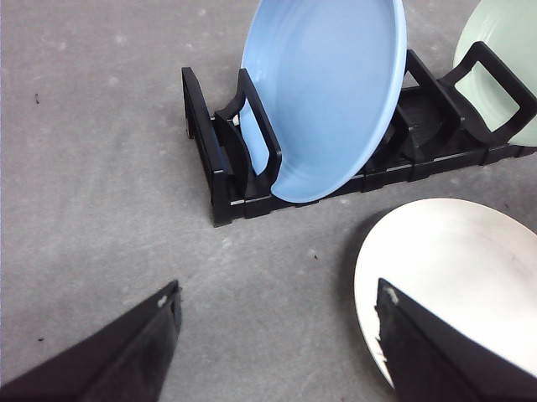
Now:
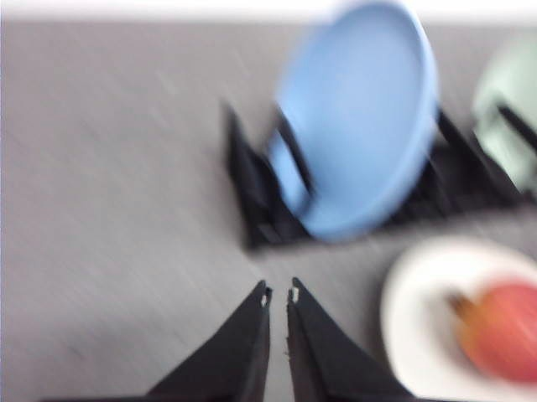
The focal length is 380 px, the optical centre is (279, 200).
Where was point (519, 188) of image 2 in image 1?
[496, 135]
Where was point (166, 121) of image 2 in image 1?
[118, 83]
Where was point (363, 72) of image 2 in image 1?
[329, 20]
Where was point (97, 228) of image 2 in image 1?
[53, 211]
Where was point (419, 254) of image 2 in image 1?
[395, 212]
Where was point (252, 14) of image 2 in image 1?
out of view
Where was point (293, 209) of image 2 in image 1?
[261, 176]
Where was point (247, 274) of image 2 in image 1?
[218, 248]
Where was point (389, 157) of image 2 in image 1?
[359, 118]
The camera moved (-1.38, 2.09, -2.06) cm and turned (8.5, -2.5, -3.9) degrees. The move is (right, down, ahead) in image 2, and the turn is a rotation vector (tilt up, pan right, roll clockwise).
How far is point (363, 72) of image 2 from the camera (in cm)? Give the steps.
Match in image 1: (329, 20)
Lens distortion: small
Without the rotation = (329, 20) rotated by (-8.5, 2.5, 3.9) degrees = (352, 88)
Parallax in y = 88 − 72 = 16 px
Pixels from centre = 88 − 200 = -112 px
Depth = (focal length × move down − pixels from centre × move ahead) / parallax = (380 × 2.09 − (-112) × (-2.06)) / 16 = (794.2 − 230.72) / 16 = 563.48 / 16 = 35.2 cm
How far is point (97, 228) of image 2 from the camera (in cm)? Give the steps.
Match in image 1: (53, 211)
Lens distortion: small
Without the rotation = (53, 211) rotated by (-8.5, 2.5, 3.9) degrees = (70, 252)
Parallax in x = 70 − 97 = -27 px
Pixels from centre = 70 − 279 = -209 px
Depth = (focal length × move right − pixels from centre × move ahead) / parallax = (380 × (-1.38) − (-209) × (-2.06)) / (-27) = (-524.4 − 430.54) / (-27) = -954.94 / (-27) = 35.4 cm
